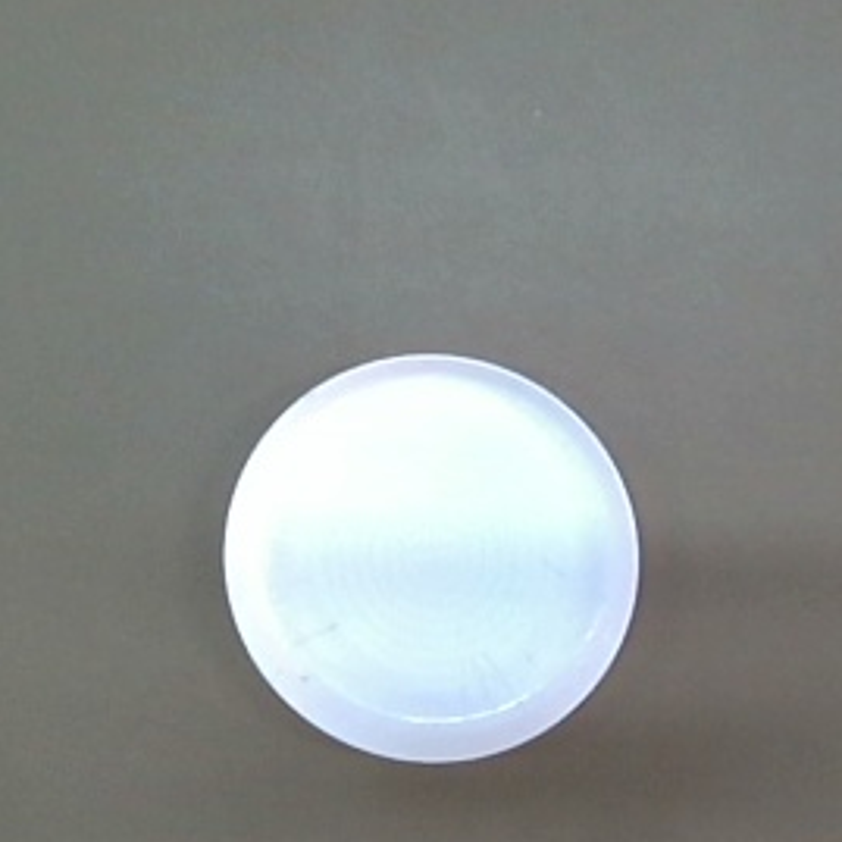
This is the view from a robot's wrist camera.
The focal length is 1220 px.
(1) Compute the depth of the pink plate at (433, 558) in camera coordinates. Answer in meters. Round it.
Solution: Close to 0.55 meters.
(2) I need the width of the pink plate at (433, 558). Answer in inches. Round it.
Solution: I'd estimate 7 inches.
